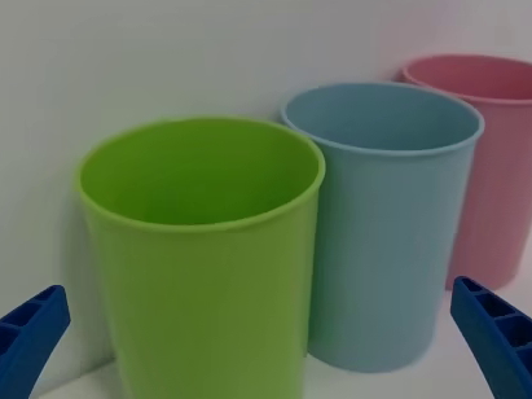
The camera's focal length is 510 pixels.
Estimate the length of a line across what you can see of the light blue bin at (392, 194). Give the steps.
True span ≈ 26.2 cm
Opposite edges: (379, 83), (411, 361)
Apparent span = √((411 - 379)² + (361 - 83)²) = 280 px
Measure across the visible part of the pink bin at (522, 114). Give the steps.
True span ≈ 22.2 cm
Opposite edges: (483, 56), (523, 249)
Apparent span = √((523 - 483)² + (249 - 56)²) = 197 px
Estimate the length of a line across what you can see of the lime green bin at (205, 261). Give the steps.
True span ≈ 13.9 cm
Opposite edges: (108, 314), (311, 271)
Apparent span = √((311 - 108)² + (314 - 271)²) = 208 px
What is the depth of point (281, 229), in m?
0.301
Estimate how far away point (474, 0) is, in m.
0.603
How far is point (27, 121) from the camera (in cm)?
35.8
